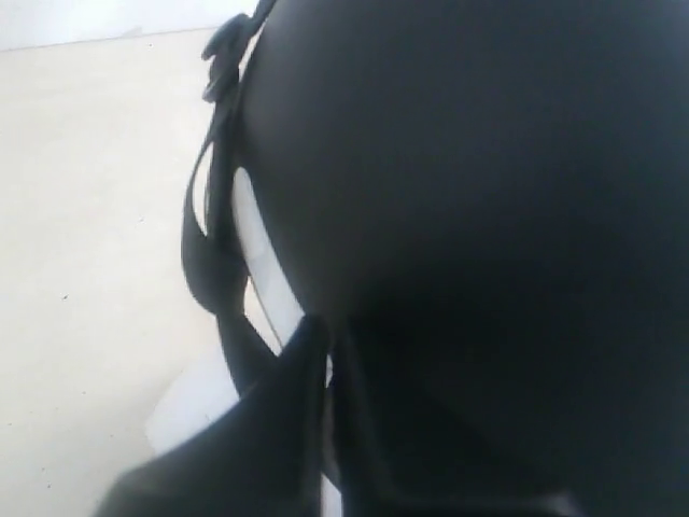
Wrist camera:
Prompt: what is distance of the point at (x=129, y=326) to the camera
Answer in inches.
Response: 17.3

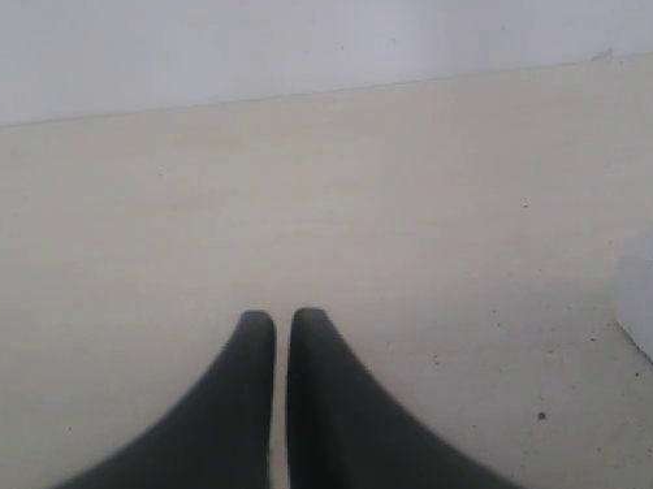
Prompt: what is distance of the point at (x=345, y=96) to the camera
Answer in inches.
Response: 27.0

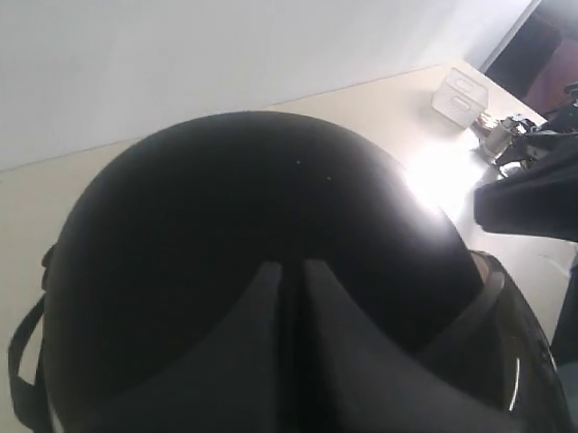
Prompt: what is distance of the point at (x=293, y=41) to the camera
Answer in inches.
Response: 33.7

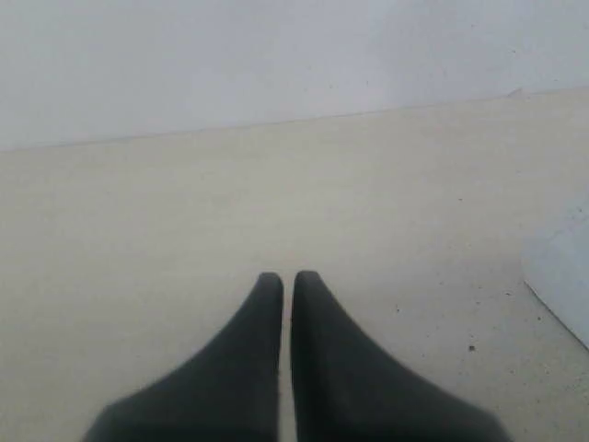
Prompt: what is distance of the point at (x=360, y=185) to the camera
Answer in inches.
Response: 21.0

